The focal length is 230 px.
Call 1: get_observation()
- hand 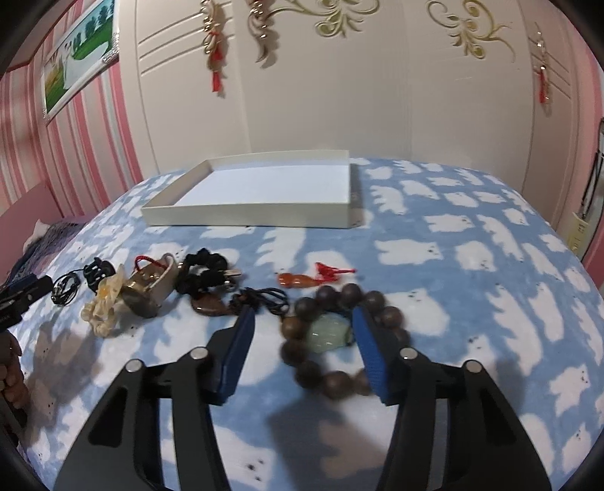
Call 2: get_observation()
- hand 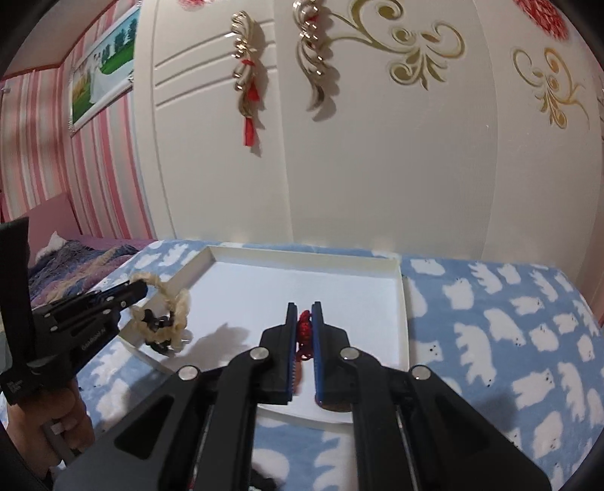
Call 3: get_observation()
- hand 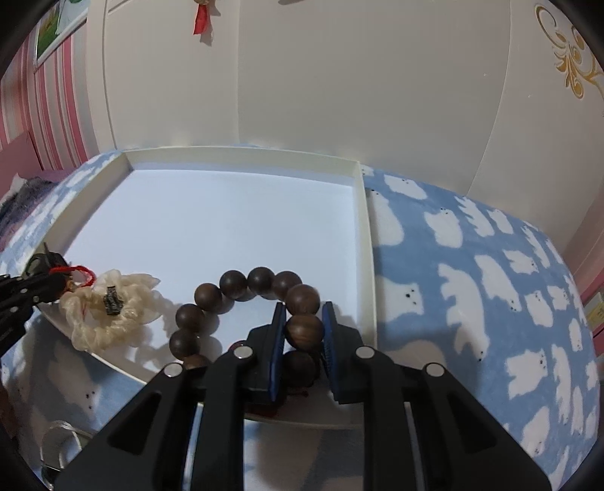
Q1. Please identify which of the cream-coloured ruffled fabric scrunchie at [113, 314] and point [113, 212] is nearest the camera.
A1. cream-coloured ruffled fabric scrunchie at [113, 314]

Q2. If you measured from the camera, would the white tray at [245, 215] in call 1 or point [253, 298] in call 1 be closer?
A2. point [253, 298] in call 1

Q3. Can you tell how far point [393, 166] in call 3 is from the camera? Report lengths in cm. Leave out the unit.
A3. 32.3

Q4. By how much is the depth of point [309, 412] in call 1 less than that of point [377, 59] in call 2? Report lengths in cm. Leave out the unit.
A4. 15.0

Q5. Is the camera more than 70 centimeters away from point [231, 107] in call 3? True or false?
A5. false

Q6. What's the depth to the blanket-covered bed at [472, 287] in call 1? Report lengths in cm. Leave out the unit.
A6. 17.7

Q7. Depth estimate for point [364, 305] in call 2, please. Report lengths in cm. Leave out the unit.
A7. 29.1

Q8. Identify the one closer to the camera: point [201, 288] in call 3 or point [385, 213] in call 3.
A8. point [201, 288] in call 3

